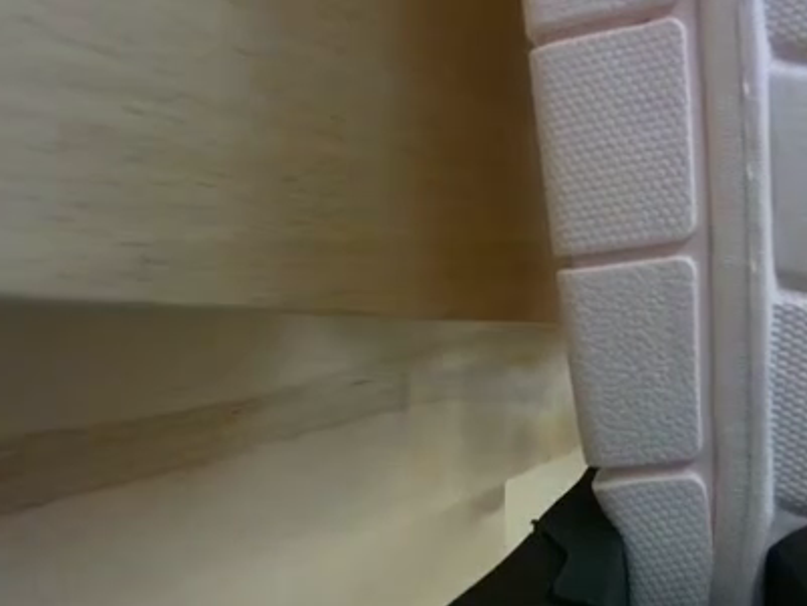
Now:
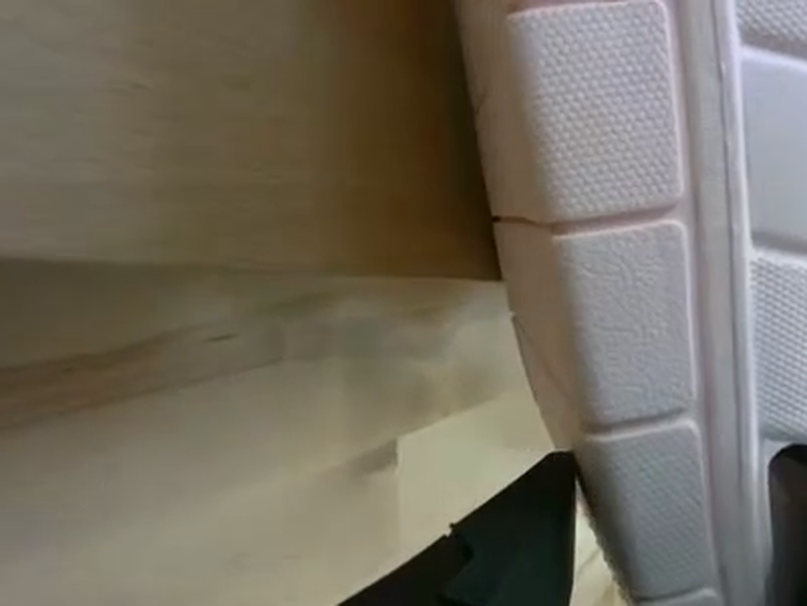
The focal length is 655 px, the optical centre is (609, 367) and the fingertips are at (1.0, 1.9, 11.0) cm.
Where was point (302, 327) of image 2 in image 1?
[425, 374]
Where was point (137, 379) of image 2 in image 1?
[290, 421]
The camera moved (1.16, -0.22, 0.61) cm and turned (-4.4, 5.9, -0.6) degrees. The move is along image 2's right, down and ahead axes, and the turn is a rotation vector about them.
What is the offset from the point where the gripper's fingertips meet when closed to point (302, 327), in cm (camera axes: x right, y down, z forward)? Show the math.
In image 1: (425, 374)
Lens distortion: small
Corrected for the turn = (425, 374) rotated by (4.4, -5.9, 0.6) degrees = (349, 321)
Disparity in x = 349 - 302 = 47 px
Pixels from centre = 349 - 609 = -260 px
Depth = (focal length * move right - pixels from centre * move ahead) / disparity = (655 * 1.16 - (-260) * 0.61) / 47 = (759.8 - (-158.6)) / 47 = 918.4 / 47 = 19.5 cm
Right of the camera = (x - centre x) * depth / focal length = (302 - 609) * 19.5 / 655 = -9.1 cm
Down from the camera = (y - centre y) * depth / focal length = (327 - 367) * 19.5 / 655 = -1.2 cm
From the fingertips = (right, down, depth) - fingertips = (-9.1, -1.2, 19.5) - (1.0, 1.9, 11.0) = (-10.1, -3.1, 8.5) cm
Would closing now pinch that exact spot? no
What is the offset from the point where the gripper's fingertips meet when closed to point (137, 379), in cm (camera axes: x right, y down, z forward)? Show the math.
In image 1: (290, 421)
Lens distortion: small
Corrected for the turn = (290, 421) rotated by (4.4, -5.9, 0.6) degrees = (203, 368)
Disparity in x = 203 - 137 = 66 px
Pixels from centre = 203 - 609 = -406 px
Depth = (focal length * move right - pixels from centre * move ahead) / disparity = (655 * 1.16 - (-406) * 0.61) / 66 = (759.8 - (-247.66)) / 66 = 1007.46 / 66 = 15.3 cm
Right of the camera ~ -11.2 cm
Down from the camera ~ 0.3 cm
From the fingertips = (right, down, depth) - fingertips = (-11.2, 0.3, 15.3) - (1.0, 1.9, 11.0) = (-12.2, -1.6, 4.3) cm
Would closing now pinch that exact spot? no
